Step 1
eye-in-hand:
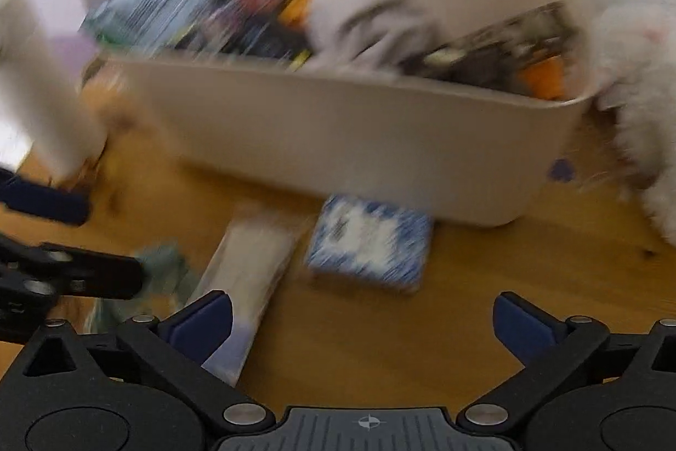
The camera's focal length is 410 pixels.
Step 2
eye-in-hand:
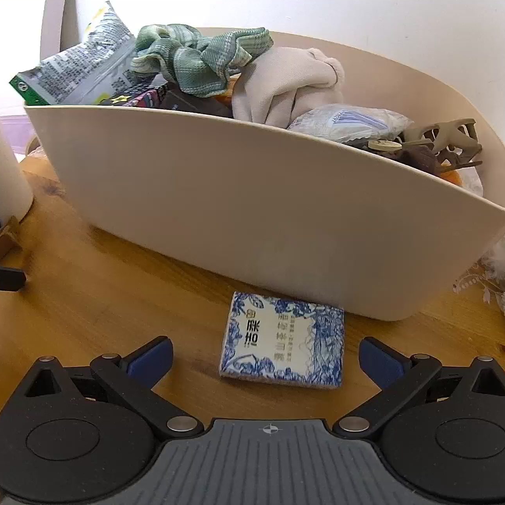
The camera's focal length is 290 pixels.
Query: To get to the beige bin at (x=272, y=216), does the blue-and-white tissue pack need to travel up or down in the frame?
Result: Up
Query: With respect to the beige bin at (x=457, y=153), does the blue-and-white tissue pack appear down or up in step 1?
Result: Down
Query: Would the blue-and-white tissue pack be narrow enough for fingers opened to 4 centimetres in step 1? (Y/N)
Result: N
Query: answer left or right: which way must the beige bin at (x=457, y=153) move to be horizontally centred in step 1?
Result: Left
